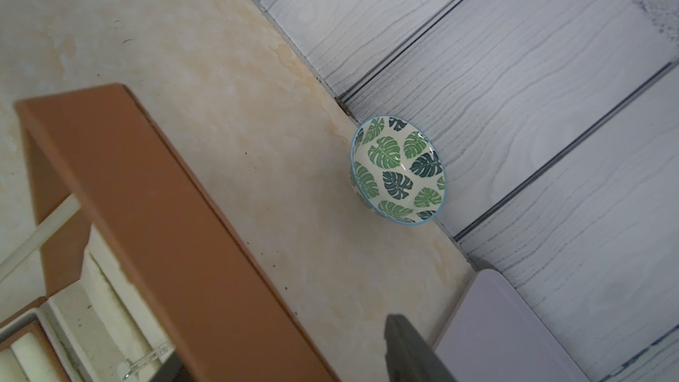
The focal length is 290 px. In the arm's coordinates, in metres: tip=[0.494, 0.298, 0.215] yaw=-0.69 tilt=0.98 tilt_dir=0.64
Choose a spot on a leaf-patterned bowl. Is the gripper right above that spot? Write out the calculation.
Leaf-patterned bowl: pixel (397, 176)
Spot straight below the gripper: (223, 319)
Offset right in the picture ≈ 0.186 m
Offset up in the picture ≈ 0.143 m
Picture right, in the arm's axes = (cos(yaw), sin(yaw)) = (cos(-0.69), sin(-0.69)) = (0.771, -0.637)
Picture up, in the arm's axes = (-sin(yaw), cos(yaw)) = (0.637, 0.771)
Move = offset right × picture right + offset up × picture up = 0.186 × (0.771, -0.637) + 0.143 × (0.637, 0.771) = (0.234, -0.008) m
Goal = tip + move = (0.494, 0.298) + (0.234, -0.008) = (0.728, 0.290) m
Distance to move = √(0.234² + (-0.008)²) = 0.234 m
Lined up (within 0.02 m)? 0.234 ≥ 0.02, so no
